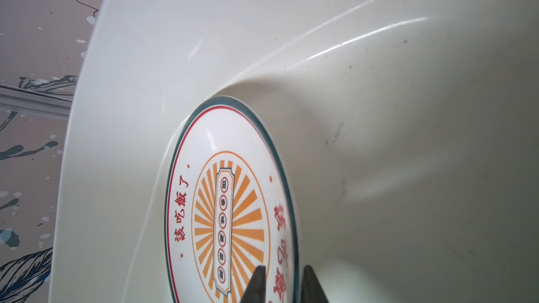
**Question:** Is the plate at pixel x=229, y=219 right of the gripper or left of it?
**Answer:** left

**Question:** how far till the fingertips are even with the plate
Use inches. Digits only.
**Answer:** 2.0

